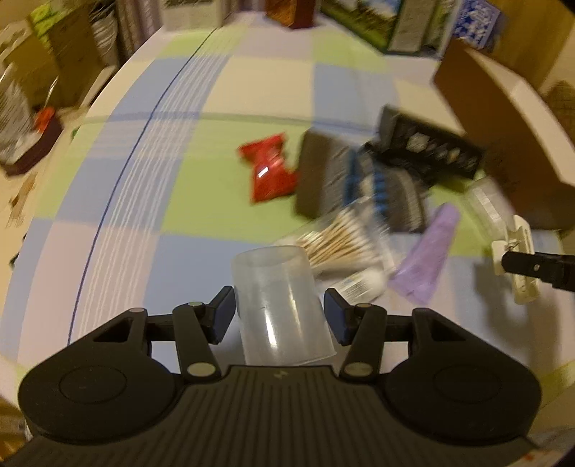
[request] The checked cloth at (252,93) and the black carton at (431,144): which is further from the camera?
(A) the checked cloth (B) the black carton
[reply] A
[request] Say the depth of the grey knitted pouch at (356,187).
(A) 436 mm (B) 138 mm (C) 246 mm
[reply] C
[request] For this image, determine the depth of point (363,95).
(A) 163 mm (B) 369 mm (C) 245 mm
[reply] B
